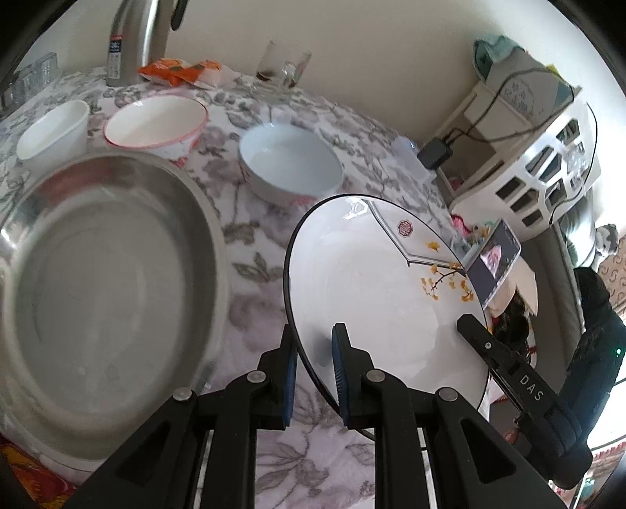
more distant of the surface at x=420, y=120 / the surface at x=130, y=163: the surface at x=420, y=120
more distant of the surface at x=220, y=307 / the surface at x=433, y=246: the surface at x=433, y=246
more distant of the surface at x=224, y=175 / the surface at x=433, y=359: the surface at x=224, y=175
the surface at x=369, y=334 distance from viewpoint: 6.0 in
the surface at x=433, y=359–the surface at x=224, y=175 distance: 10.9 in
